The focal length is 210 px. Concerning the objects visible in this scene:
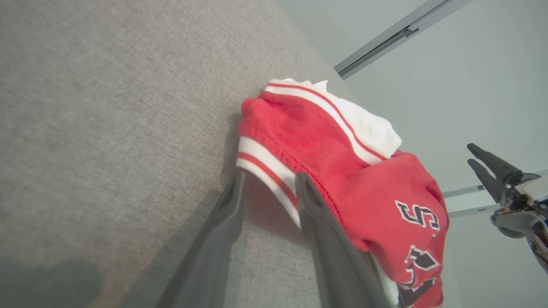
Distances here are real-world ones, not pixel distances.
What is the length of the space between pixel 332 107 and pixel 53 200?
161 mm

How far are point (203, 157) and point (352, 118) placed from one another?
133mm

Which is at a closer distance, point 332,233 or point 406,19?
point 332,233

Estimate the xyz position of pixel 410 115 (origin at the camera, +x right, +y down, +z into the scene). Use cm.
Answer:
(54.4, -13.1, 81.7)

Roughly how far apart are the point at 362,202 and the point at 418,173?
0.327 ft

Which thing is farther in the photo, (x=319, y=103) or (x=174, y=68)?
(x=319, y=103)

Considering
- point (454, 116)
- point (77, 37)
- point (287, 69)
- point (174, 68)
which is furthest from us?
point (454, 116)

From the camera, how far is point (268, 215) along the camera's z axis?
5.45 inches

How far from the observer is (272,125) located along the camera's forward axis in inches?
5.07

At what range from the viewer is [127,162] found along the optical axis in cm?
9.4

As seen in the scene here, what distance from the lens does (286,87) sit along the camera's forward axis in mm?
152

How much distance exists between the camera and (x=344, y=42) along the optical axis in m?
0.64

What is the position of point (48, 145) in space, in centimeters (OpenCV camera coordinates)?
(-8.7, -0.1, 7.7)

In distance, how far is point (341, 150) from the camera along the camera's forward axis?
150mm

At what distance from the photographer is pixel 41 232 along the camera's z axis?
0.07 metres

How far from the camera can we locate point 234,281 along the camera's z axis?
11.1 cm

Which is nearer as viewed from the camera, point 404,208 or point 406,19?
point 404,208

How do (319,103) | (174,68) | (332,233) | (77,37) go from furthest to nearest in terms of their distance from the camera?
1. (319,103)
2. (174,68)
3. (77,37)
4. (332,233)

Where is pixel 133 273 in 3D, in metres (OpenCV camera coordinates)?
(-0.057, 0.051, 0.084)

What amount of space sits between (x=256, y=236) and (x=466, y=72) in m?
0.86

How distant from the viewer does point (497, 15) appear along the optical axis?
1.653 feet

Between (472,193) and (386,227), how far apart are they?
1.40m

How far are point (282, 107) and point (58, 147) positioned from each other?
0.12m
